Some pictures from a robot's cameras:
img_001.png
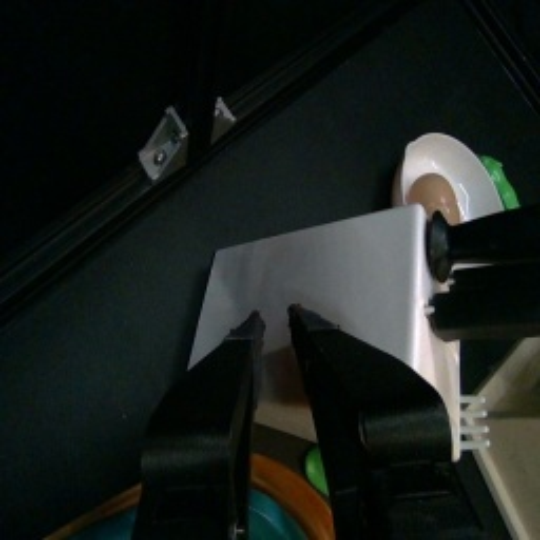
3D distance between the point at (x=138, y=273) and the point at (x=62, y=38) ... 11.2 centimetres
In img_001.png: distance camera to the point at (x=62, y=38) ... 12.8 centimetres
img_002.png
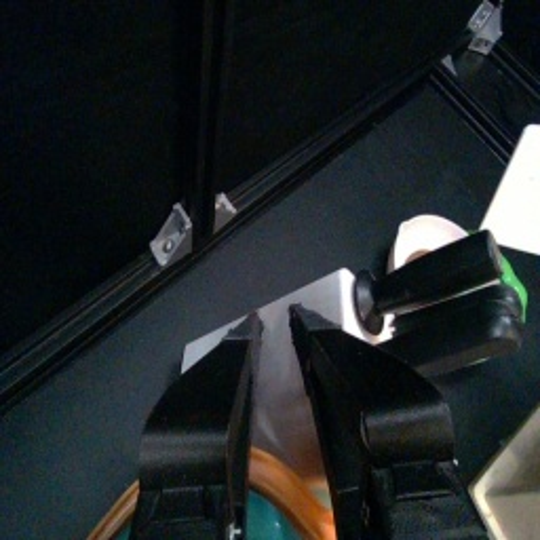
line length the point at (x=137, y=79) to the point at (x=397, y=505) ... 16.6 centimetres
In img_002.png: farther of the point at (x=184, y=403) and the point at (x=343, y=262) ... the point at (x=343, y=262)
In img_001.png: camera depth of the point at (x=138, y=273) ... 21.6 centimetres
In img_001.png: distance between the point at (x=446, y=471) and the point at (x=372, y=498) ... 1.7 centimetres
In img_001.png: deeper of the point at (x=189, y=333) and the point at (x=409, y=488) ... the point at (x=189, y=333)
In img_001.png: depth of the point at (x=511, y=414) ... 23.1 centimetres
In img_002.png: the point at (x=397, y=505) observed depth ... 6.6 centimetres
